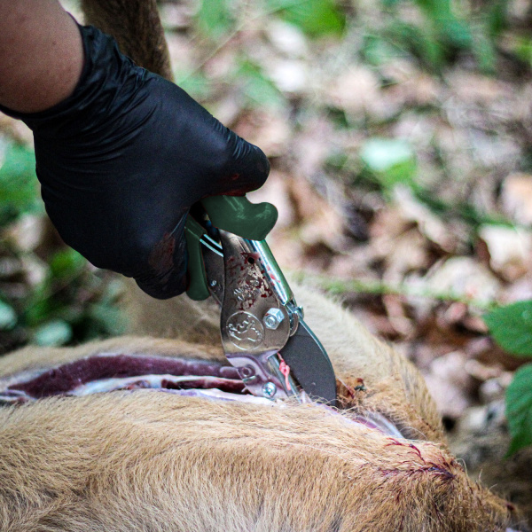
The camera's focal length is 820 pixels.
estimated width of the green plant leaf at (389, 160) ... 4.9 centimetres
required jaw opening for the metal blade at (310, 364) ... 2.2 centimetres
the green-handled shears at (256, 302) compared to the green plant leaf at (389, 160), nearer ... The green-handled shears
